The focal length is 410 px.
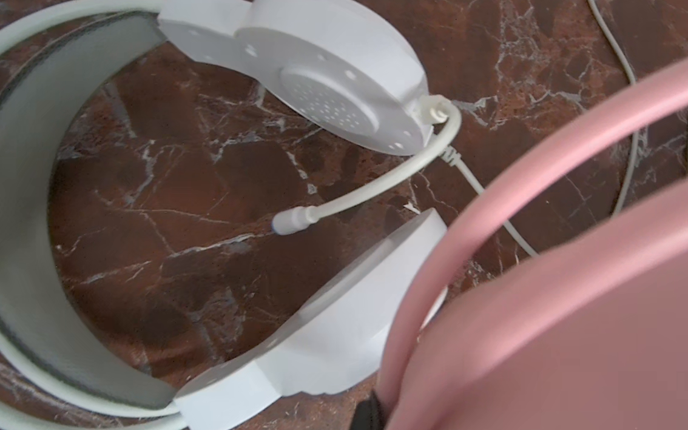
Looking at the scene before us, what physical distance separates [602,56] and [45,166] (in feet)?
1.196

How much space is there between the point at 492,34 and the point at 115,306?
0.280 meters

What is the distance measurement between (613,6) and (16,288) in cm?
41.2

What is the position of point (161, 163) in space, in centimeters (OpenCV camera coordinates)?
(-9.7, -2.7, 23.0)

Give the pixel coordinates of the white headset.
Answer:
[307,80]

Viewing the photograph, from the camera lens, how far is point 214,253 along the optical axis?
0.758ft

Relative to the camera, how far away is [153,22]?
19.6 centimetres

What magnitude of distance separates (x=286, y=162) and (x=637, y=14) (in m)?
0.308

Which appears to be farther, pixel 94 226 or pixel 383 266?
pixel 94 226

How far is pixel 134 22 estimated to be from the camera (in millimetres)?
190

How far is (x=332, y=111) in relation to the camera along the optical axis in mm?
202

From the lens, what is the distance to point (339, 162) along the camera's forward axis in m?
0.248

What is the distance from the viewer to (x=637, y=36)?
30.3 centimetres

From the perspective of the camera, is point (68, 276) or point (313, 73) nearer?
point (313, 73)

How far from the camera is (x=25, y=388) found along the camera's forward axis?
0.211m

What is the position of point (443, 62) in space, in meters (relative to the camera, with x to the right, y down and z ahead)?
(0.069, -0.098, 0.268)

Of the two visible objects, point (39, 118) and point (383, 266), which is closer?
point (383, 266)

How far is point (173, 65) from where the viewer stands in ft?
0.775
